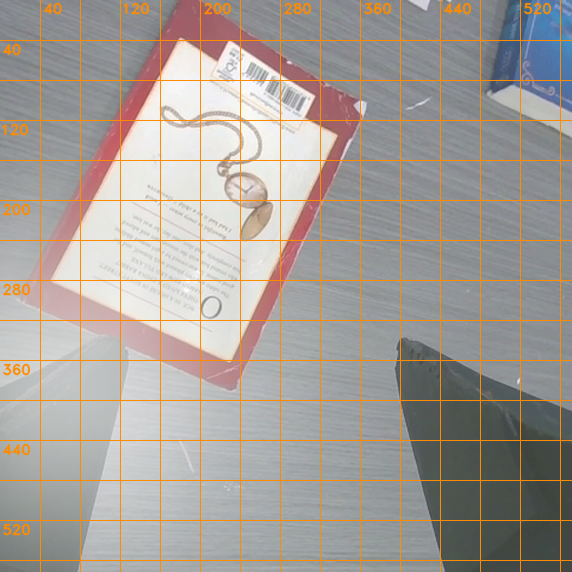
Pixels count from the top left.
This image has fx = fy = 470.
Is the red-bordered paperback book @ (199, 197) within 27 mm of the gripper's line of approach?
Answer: nope
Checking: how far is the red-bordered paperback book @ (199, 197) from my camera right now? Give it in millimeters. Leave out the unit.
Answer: 268
